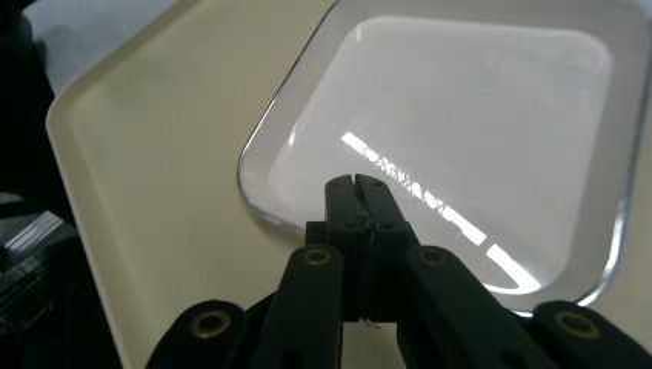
depth at the spot at 289,69 (meters): 0.209
farther one between the spot at 542,106 and the spot at 605,255: spot at 542,106
measured distance the spot at 372,119 to the spot at 605,255 (meters): 0.112
